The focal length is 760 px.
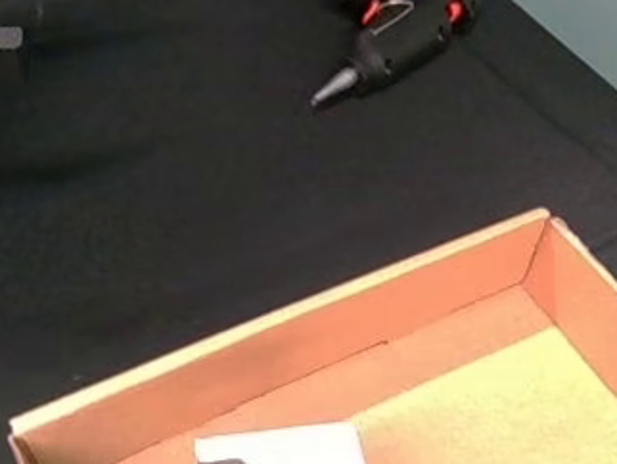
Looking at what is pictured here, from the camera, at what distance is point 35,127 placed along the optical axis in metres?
0.352

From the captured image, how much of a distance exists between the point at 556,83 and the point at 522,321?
0.160 meters

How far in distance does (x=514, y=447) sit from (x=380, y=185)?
13.4cm

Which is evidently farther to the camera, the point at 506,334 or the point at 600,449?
the point at 506,334

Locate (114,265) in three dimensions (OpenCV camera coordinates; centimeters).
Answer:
(-7.7, 1.4, 30.2)

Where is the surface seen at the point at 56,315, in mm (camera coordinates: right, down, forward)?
(-95, 32, 284)

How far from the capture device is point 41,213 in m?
0.318

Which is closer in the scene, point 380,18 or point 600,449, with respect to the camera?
point 600,449

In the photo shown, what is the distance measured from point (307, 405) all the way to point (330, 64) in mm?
199

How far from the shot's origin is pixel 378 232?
1.063 feet

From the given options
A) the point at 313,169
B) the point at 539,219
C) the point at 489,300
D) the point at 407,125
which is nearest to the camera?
the point at 539,219

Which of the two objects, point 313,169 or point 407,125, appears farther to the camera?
point 407,125

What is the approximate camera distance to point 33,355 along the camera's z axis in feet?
0.892

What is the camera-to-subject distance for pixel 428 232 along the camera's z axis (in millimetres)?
326

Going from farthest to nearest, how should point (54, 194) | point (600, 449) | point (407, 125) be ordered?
point (407, 125)
point (54, 194)
point (600, 449)

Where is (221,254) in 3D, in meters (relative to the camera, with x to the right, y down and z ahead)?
(-0.036, 0.009, 0.310)

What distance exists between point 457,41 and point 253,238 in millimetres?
179

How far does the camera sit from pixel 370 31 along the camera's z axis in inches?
14.91

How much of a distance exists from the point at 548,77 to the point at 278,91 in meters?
0.142

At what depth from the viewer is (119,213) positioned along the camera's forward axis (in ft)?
1.052

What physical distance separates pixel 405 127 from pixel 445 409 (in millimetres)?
153

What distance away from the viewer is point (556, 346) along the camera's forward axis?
0.943 ft

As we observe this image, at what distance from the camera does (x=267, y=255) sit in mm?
311
